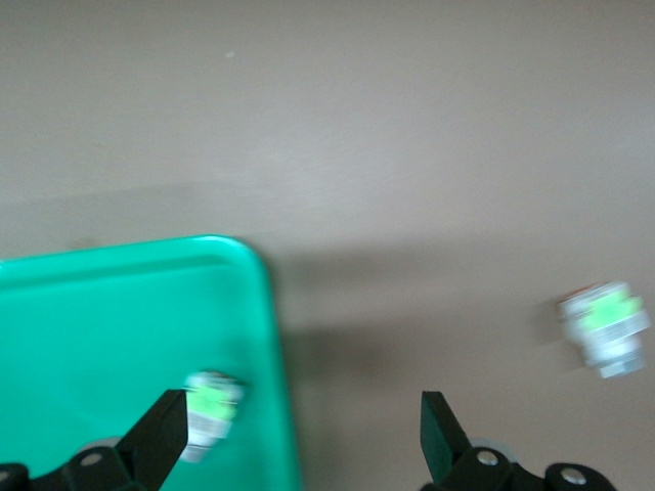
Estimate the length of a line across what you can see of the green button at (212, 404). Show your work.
Real size ≈ 5.9 cm
Opposite edges: (210, 448), (215, 373)
Size in pixels = √((215 − 210)² + (448 − 373)²) = 75 px
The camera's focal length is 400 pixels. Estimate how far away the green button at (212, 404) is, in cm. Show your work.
Depth = focal length × real size ÷ size in pixels = 400 × 5.9 ÷ 75 = 31.5 cm
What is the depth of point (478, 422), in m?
0.330
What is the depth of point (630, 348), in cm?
31.1
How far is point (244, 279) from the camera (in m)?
0.306
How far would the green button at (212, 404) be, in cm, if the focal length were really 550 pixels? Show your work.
Depth = focal length × real size ÷ size in pixels = 550 × 5.9 ÷ 75 = 43.3 cm
